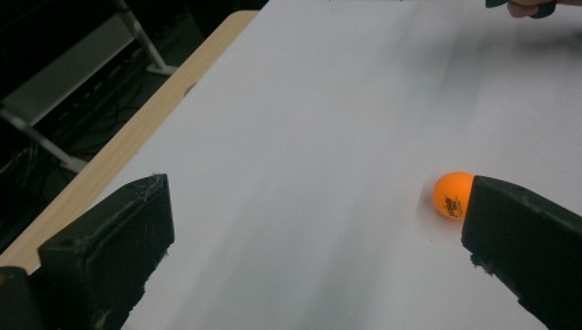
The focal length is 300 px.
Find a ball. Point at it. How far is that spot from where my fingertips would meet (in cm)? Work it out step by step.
Where the fingertips would meet: pixel (316, 185), depth ≈ 11.4 cm
Ball: pixel (453, 194), depth ≈ 23.7 cm
Ahead = object depth − fingertip depth = 23.7 − 11.4 = 12.3 cm
Right of the fingertips ≈ 12.0 cm
Down from the fingertips ≈ 1.6 cm
Distance = √(ahead² + right² + down²) = √(12.3² + 12.0² + 1.6²) = 17.3 cm
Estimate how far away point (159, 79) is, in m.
1.862
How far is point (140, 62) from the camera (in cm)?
203.6
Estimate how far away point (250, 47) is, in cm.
50.6
